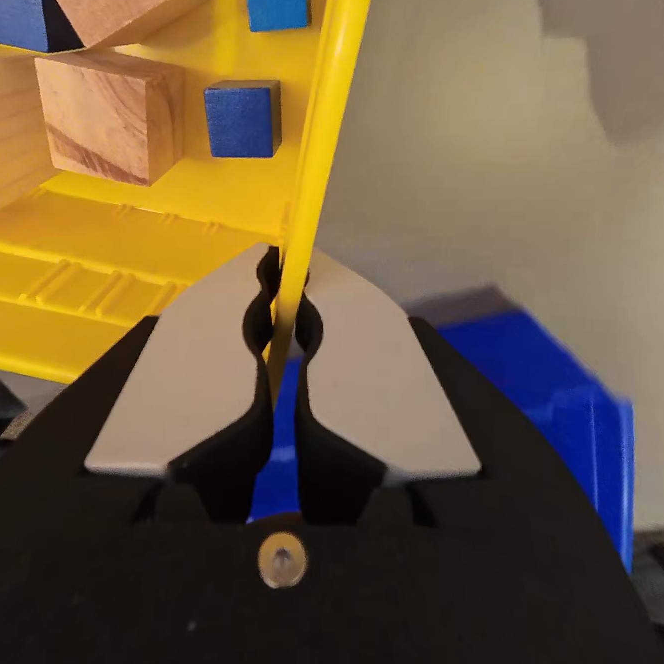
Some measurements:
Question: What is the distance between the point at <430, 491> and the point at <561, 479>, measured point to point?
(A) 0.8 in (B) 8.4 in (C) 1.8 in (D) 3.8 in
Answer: A

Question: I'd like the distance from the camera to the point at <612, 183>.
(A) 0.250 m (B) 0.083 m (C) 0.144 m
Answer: A

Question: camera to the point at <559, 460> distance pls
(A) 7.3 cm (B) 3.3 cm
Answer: A

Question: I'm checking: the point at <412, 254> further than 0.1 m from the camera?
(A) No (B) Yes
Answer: B

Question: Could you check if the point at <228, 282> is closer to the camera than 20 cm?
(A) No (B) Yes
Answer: B

